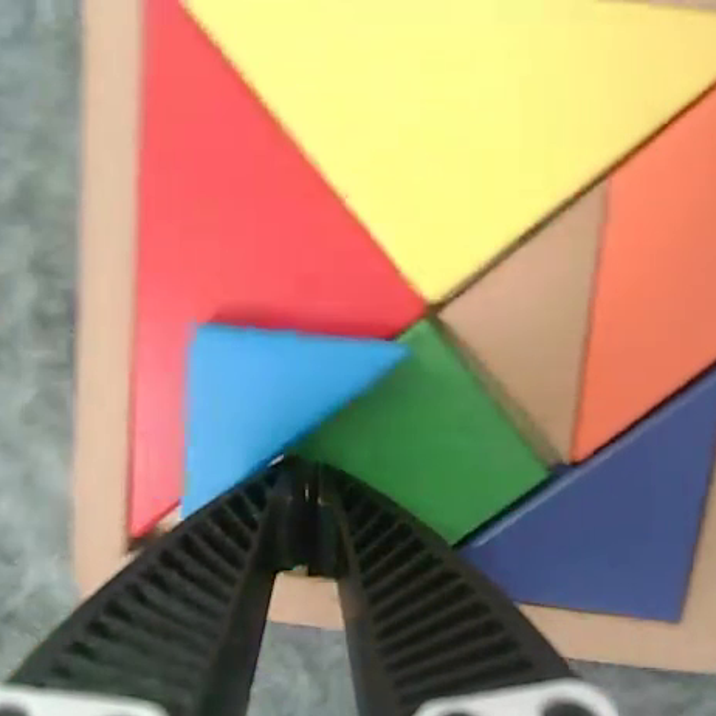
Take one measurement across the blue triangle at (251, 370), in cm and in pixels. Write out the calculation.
Real size ≈ 2.5 cm
Opposite edges: (221, 326), (299, 438)
Size in pixels = √((299 − 221)² + (438 − 326)²) = 136 px
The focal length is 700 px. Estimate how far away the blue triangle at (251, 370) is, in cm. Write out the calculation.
Depth = focal length × real size / size in pixels = 700 × 2.5 / 136 = 12.9 cm
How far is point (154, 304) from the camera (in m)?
0.132
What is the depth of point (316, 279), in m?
0.130
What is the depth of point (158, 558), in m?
0.101
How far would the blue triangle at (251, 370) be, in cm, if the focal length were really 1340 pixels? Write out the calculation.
Depth = focal length × real size / size in pixels = 1340 × 2.5 / 136 = 24.6 cm
